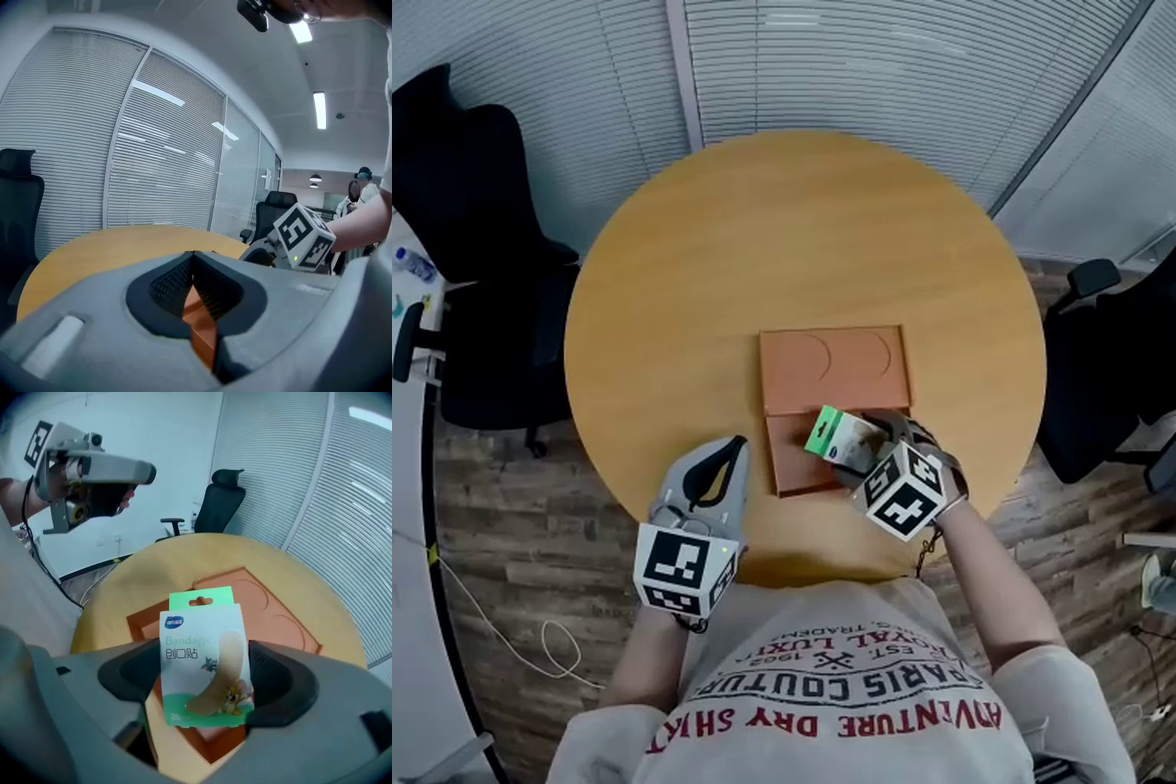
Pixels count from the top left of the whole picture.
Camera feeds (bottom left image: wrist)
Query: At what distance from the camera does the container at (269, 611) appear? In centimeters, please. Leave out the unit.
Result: 19.0
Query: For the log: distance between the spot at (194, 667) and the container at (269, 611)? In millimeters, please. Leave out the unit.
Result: 184
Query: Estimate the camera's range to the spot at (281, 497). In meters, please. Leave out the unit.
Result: 0.543
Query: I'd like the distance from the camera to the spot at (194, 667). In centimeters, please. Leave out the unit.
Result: 7.2
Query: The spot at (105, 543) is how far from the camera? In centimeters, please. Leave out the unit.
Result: 131.9
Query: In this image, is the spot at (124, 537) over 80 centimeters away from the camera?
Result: Yes.
